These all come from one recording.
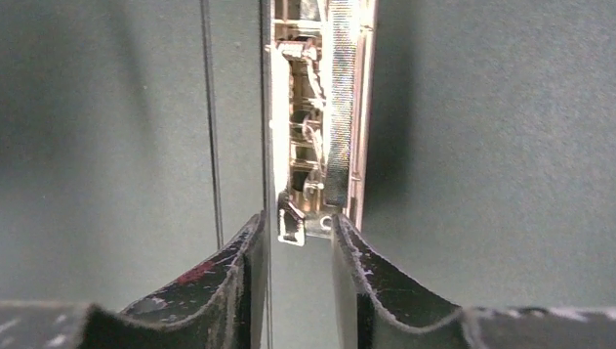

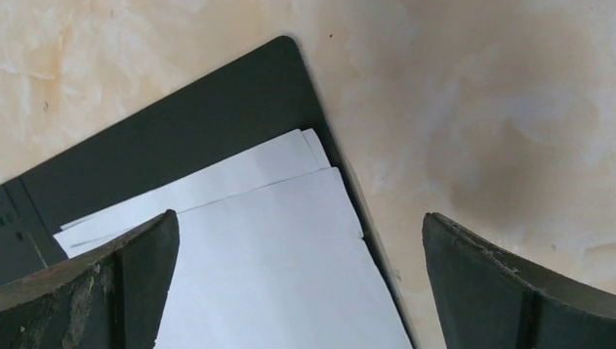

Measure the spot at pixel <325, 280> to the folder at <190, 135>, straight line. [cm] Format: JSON {"value_cm": 9.4}
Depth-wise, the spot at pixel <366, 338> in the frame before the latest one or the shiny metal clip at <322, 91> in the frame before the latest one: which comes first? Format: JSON {"value": "spot at pixel <366, 338> in the frame before the latest one"}
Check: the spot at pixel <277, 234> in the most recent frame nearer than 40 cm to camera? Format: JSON {"value": true}
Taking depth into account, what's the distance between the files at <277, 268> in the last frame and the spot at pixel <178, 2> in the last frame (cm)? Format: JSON {"value_cm": 13.0}
